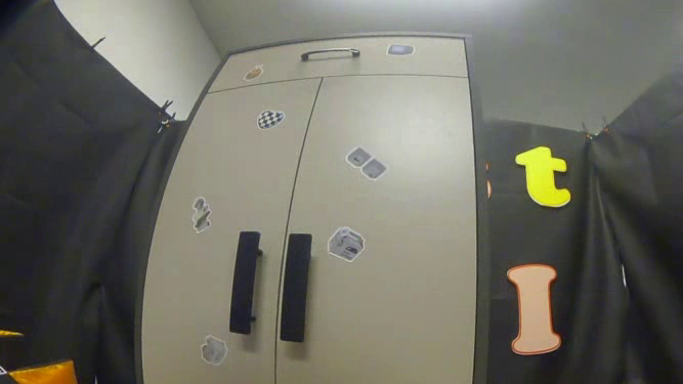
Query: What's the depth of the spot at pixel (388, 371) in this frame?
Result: 13.0in
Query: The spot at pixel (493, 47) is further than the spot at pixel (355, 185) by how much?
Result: 41.3in
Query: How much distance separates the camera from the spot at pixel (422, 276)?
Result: 14.7in
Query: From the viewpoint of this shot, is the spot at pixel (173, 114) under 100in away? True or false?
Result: True
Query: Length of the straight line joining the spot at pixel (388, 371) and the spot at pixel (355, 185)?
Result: 10.8in
